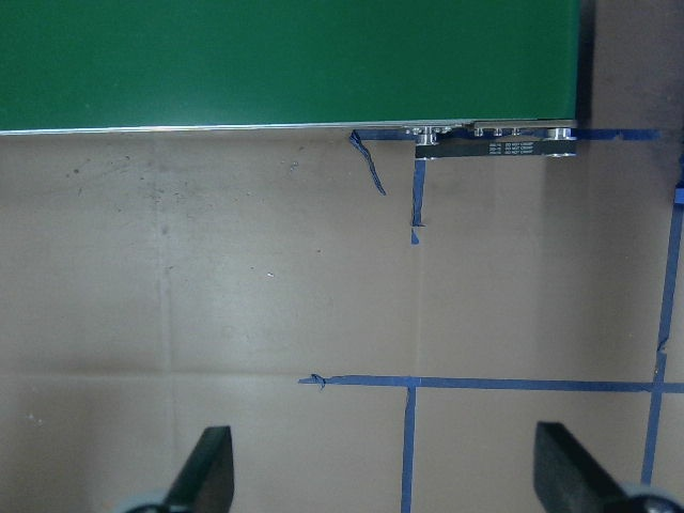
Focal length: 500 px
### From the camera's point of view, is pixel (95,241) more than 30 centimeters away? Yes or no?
yes

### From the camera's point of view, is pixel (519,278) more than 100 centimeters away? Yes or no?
no

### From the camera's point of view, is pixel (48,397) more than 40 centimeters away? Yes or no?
yes

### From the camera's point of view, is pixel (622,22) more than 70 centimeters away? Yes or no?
no

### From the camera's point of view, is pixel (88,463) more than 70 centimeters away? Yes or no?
no

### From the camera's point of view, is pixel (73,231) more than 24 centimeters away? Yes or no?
yes

